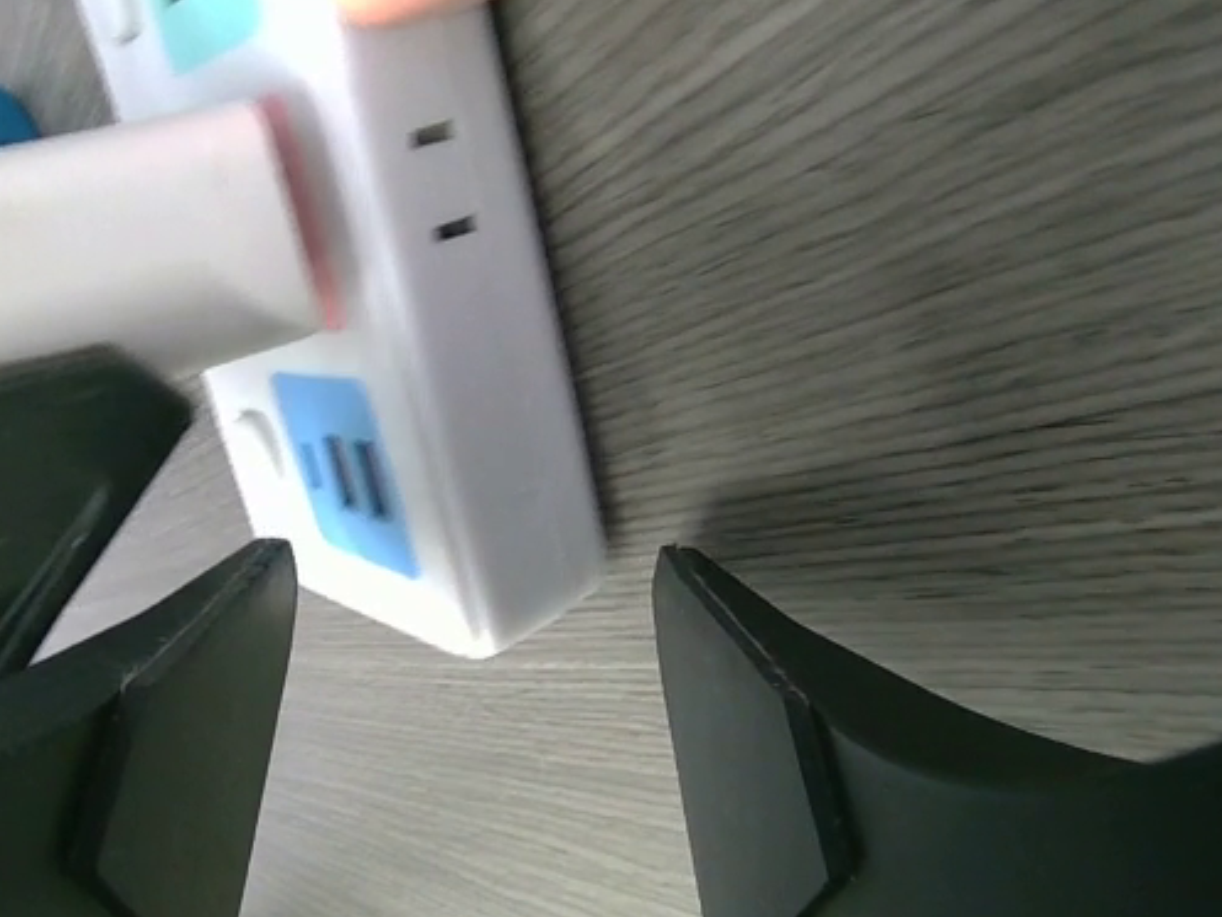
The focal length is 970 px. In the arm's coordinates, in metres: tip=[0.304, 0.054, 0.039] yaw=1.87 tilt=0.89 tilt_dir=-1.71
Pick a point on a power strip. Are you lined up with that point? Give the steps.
Power strip: pixel (404, 441)
Going straight down, the gripper lands at: (469, 562)
Gap right in the image ≈ -0.010 m
Gap up in the image ≈ 0.020 m
Image right, in the arm's axes = (cos(yaw), sin(yaw)) = (cos(1.87), sin(1.87)) = (-0.295, 0.956)
Image up, in the arm's axes = (-sin(yaw), cos(yaw)) = (-0.956, -0.295)
Move = gap right × image right + gap up × image up = -0.010 × (-0.295, 0.956) + 0.020 × (-0.956, -0.295) = (-0.016, -0.015) m
New position = tip + move = (0.304, 0.054) + (-0.016, -0.015) = (0.288, 0.039) m
Length of the move = √((-0.016)² + (-0.015)²) = 0.022 m
Lined up (within 0.02 m)? 0.022 ≥ 0.02, so no
